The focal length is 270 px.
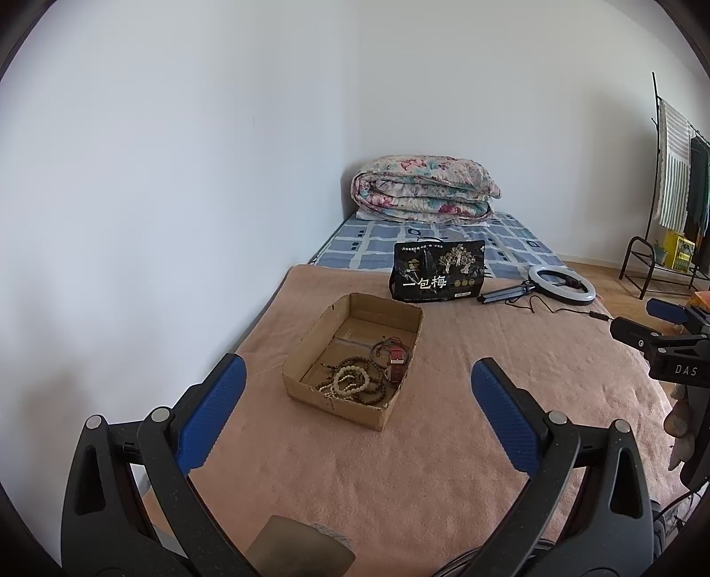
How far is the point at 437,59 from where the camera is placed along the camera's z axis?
1.254 metres

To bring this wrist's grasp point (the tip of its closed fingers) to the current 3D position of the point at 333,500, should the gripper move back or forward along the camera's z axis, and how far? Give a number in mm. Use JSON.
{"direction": "forward", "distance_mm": 125}

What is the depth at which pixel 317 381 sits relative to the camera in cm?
42.8

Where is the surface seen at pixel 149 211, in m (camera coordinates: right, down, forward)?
(-0.282, -0.094, 0.288)

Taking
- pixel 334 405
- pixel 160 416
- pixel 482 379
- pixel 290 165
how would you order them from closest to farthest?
pixel 160 416 < pixel 482 379 < pixel 334 405 < pixel 290 165

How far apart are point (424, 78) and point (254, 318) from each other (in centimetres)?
167.2

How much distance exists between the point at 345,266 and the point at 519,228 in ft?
3.445

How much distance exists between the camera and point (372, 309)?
1.876 feet

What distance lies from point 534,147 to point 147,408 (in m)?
2.146

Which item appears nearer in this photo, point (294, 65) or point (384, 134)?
point (294, 65)

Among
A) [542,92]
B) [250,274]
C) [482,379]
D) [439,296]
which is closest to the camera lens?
[482,379]

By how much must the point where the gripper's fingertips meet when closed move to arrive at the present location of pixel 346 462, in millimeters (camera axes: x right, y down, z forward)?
(-12, 209, 176)

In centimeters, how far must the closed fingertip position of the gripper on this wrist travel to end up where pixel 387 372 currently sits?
34.0

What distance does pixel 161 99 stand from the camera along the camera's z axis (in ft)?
0.818

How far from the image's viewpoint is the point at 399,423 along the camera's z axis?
0.361m

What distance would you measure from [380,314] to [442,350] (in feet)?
0.490

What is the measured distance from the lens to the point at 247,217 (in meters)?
0.545

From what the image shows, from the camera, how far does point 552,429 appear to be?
6.0 centimetres

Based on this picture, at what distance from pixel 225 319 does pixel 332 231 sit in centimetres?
76.2

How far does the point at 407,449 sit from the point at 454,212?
3.844 ft

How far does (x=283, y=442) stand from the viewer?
1.084ft

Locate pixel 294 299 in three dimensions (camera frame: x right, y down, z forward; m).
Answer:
(-0.151, 0.049, 0.665)

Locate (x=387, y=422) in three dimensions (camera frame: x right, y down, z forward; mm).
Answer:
(47, 211, 365)

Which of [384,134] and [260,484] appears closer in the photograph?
[260,484]

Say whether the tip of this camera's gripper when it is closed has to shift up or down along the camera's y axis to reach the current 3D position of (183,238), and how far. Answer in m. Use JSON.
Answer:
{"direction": "up", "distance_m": 0.099}

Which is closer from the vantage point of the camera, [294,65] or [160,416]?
[160,416]

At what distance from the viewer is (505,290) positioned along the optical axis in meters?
0.639
